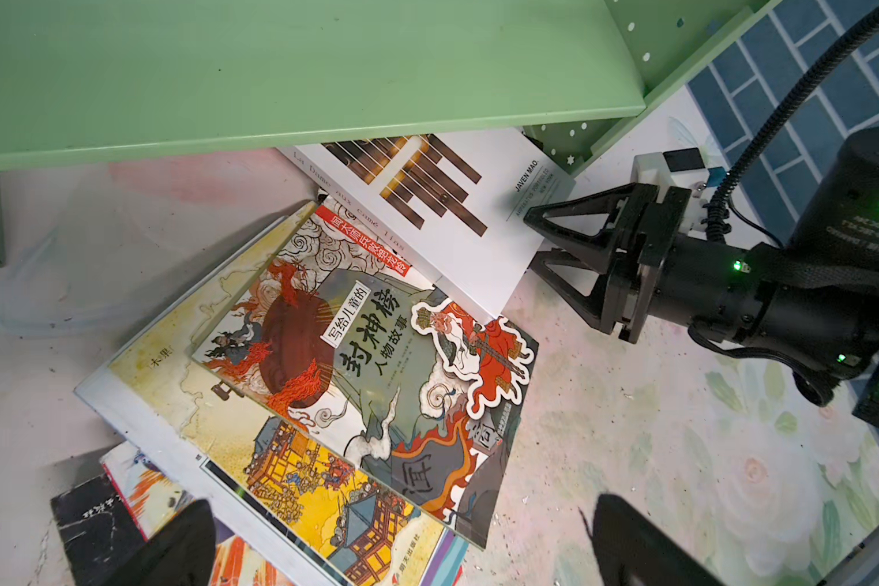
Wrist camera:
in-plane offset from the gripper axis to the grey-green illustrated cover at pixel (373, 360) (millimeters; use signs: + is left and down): 19, 89
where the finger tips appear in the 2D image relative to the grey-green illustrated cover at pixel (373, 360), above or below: below
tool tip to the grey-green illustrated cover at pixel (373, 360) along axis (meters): 0.18
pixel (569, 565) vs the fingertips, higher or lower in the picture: lower
